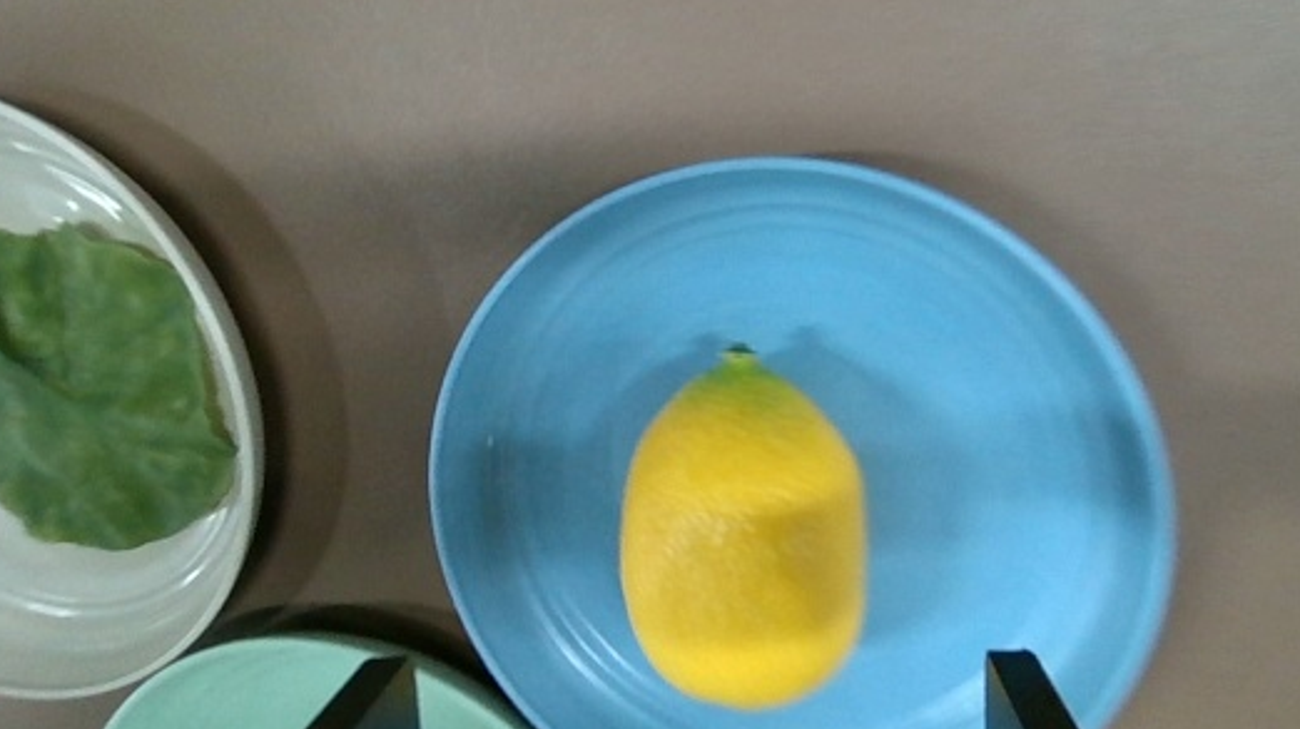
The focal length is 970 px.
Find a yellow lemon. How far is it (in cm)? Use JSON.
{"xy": [740, 533], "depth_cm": 22.3}
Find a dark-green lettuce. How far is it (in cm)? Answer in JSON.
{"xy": [90, 386], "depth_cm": 30.7}
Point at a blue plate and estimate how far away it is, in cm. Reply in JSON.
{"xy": [1014, 411], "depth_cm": 25.9}
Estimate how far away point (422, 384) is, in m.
0.30
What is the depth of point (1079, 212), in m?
0.25
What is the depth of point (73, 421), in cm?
31.1
